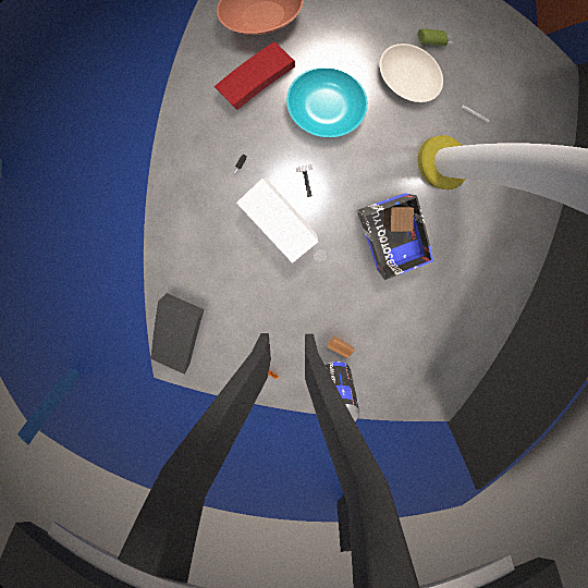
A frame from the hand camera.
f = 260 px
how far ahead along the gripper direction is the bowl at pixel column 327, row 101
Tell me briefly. Roughly 11.6in ahead of the tips.
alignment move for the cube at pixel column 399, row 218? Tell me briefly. 5.7in right and 1.2in up.
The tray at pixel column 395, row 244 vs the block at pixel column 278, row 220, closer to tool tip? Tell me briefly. Go with the block.
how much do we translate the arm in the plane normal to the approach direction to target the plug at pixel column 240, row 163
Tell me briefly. Slide 3.6in left and 4.3in up.
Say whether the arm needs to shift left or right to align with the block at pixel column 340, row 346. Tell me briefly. Right, as far as I can tell.
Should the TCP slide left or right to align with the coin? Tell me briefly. From what I can see, right.
